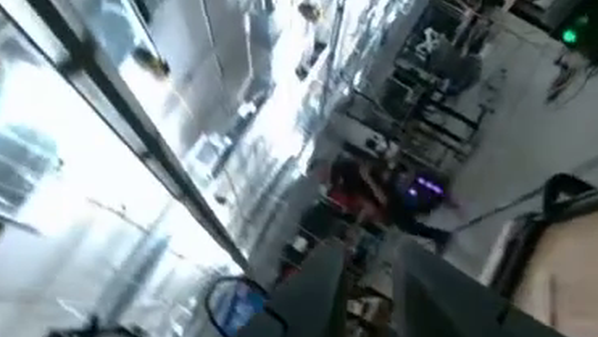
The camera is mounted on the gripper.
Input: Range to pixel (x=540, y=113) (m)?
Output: It's roughly 4.59 m from the lens.
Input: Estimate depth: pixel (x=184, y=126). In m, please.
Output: The camera is 4.33 m from pixel (x=184, y=126).
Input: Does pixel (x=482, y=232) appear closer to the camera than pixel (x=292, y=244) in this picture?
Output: yes
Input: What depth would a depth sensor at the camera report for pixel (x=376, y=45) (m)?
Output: Roughly 5.12 m from the viewpoint.
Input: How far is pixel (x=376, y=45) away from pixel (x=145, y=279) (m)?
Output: About 3.06 m.
